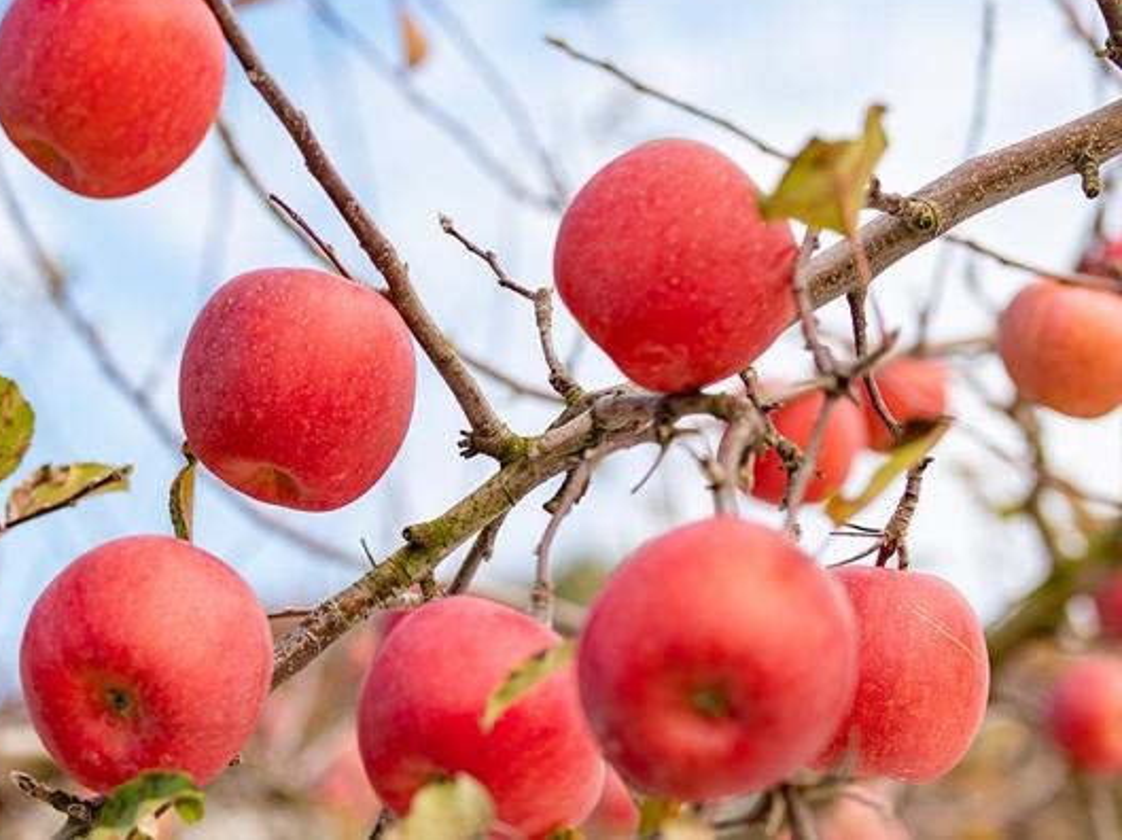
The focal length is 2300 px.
Input: Tell me how far into the scene the red apple @ (715, 660) sits, measured from the camera.
A. 8.0 centimetres
B. 60.7 centimetres
C. 30.9 centimetres
D. 15.8 centimetres
Output: B
Input: Tell me how far into the scene the green leaf on branch @ (830, 179) sits, measured from the camera.
A. 67.4 centimetres
B. 42.5 centimetres
C. 106.6 centimetres
Output: A
Input: Tell me how far into the scene point (707, 679) sits, measured from the camera.
A. 29.3 centimetres
B. 14.1 centimetres
C. 6.7 centimetres
D. 61.1 centimetres
Output: D
Input: Tell me how far into the scene point (838, 204) sits, measured from the camera.
A. 68.5 centimetres
B. 114.1 centimetres
Output: A
Input: Tell me how far into the scene point (741, 611) sits, measured from the camera.
A. 60.8 centimetres
B. 115.7 centimetres
Output: A
